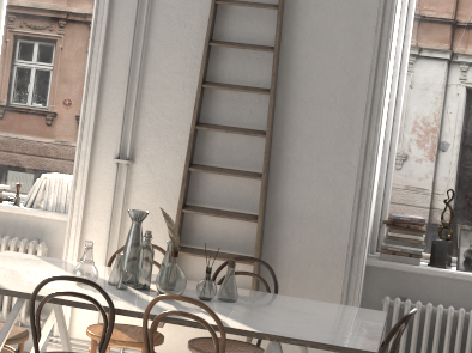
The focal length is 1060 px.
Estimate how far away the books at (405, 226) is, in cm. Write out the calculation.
Edge pixels: (384, 224), (425, 229)
Actual size ≈ 25.6 cm
Apparent size = √((425 - 384)² + (229 - 224)²) = 41 px
Depth = focal length × actual size / apparent size = 1060 × 25.6 / 41 = 661.9 cm
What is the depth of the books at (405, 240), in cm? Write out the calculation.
Edge pixels: (385, 238), (424, 240)
Actual size ≈ 24.0 cm
Apparent size = √((424 - 385)² + (240 - 238)²) = 39 px
Depth = focal length × actual size / apparent size = 1060 × 24.0 / 39 = 652.3 cm
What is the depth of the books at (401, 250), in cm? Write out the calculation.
Edge pixels: (380, 247), (422, 252)
Actual size ≈ 26.2 cm
Apparent size = √((422 - 380)² + (252 - 247)²) = 42 px
Depth = focal length × actual size / apparent size = 1060 × 26.2 / 42 = 661.2 cm
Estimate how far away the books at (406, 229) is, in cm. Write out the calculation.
Edge pixels: (386, 228), (425, 230)
Actual size ≈ 24.4 cm
Apparent size = √((425 - 386)² + (230 - 228)²) = 39 px
Depth = focal length × actual size / apparent size = 1060 × 24.4 / 39 = 663.2 cm
